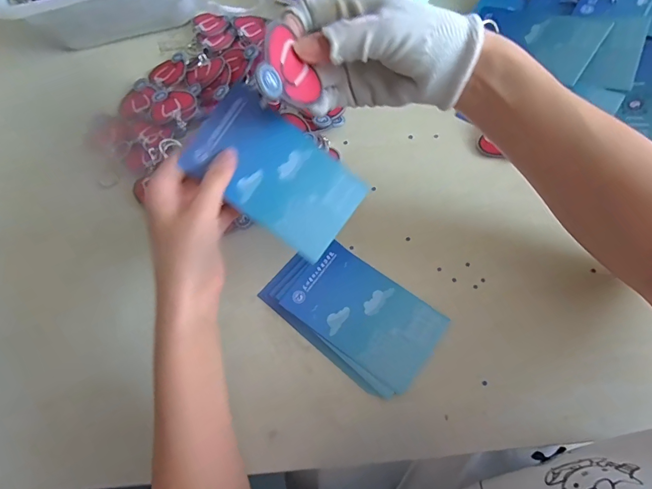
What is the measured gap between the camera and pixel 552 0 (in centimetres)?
45.1

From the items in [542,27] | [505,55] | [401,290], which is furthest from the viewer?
[542,27]

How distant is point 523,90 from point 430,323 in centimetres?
19.0

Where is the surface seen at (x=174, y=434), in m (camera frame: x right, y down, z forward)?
(-0.099, 0.125, 0.242)

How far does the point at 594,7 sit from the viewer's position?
432mm

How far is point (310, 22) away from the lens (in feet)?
0.908

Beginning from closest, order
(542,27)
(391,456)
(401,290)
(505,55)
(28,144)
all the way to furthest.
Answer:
(505,55)
(391,456)
(401,290)
(542,27)
(28,144)

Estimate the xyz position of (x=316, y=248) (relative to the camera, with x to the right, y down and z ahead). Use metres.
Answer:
(-0.008, 0.004, 0.328)

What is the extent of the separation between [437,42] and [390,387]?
0.255m

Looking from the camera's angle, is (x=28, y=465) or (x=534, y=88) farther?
(x=28, y=465)

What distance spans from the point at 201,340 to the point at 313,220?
0.130 metres

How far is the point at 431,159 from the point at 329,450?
11.70 inches

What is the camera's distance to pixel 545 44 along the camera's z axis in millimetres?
416

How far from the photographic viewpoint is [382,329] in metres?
0.337

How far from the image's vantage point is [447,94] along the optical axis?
288 mm

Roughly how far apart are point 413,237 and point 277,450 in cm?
22.7

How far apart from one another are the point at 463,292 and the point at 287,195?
18.2 cm

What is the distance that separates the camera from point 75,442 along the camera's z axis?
1.087ft

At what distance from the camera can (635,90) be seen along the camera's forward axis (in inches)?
15.40

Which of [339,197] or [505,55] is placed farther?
[339,197]

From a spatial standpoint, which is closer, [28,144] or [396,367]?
[396,367]

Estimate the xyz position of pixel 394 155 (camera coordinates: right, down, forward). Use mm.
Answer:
(72, -92, 416)

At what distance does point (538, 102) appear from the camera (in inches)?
10.95
